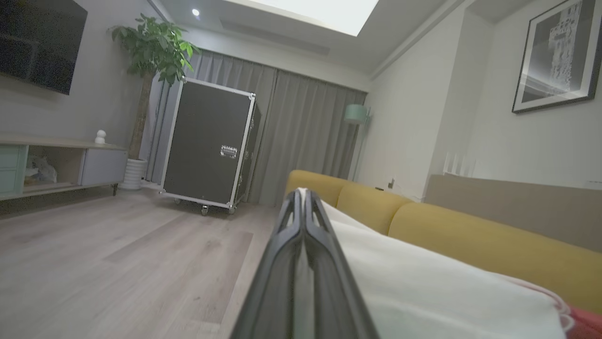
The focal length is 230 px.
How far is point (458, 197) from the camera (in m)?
1.377
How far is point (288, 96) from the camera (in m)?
3.407
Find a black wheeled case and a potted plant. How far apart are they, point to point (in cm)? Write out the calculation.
Black wheeled case: at (206, 145), depth: about 224.4 cm
Potted plant: at (155, 47), depth: about 233.7 cm
Gap across the image: about 120.1 cm
Depth gap = 233.7 - 224.4 = 9.3 cm
Distance = sqrt(gap across the image^2 + depth gap^2) = sqrt(120.1^2 + 9.3^2) = 120.5 cm
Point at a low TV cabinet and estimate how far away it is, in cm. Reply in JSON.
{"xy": [56, 160], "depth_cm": 174.7}
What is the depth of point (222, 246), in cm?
169.6
